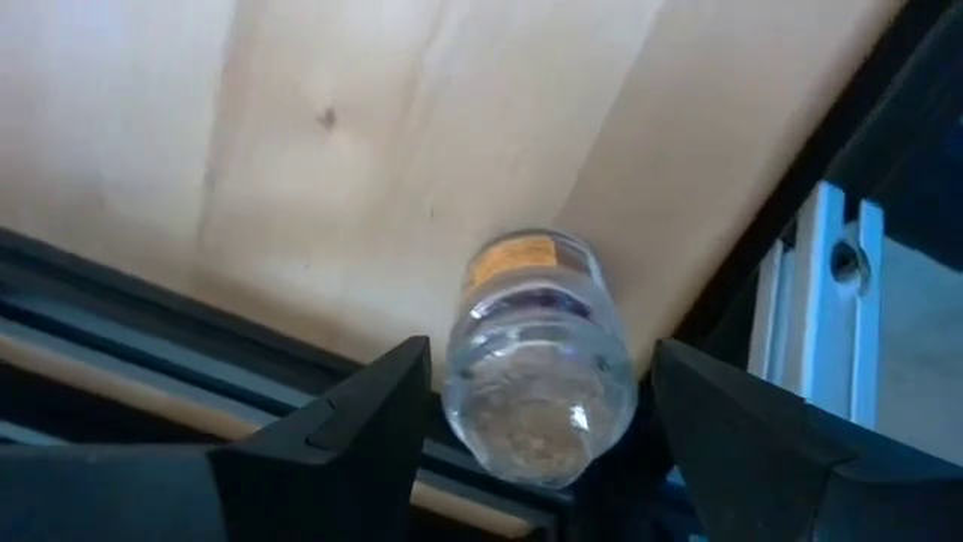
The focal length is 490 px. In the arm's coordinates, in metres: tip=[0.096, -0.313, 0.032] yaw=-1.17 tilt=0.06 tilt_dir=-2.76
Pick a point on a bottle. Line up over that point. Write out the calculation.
Bottle: pixel (530, 362)
Where the gripper would land: (530, 361)
Offset right in the image ≈ -0.001 m
Offset up in the image ≈ 0.005 m
Image right, in the arm's axes = (cos(yaw), sin(yaw)) = (cos(-1.17), sin(-1.17)) = (0.390, -0.921)
Image up, in the arm's axes = (-sin(yaw), cos(yaw)) = (0.921, 0.390)
Move = offset right × image right + offset up × image up = -0.001 × (0.390, -0.921) + 0.005 × (0.921, 0.390) = (0.004, 0.003) m
New position = tip + move = (0.096, -0.313) + (0.004, 0.003) = (0.100, -0.310) m
Distance to move = √(0.004² + 0.003²) = 0.005 m
Already lined up (within 0.02 m)? 0.005 < 0.02, so yes
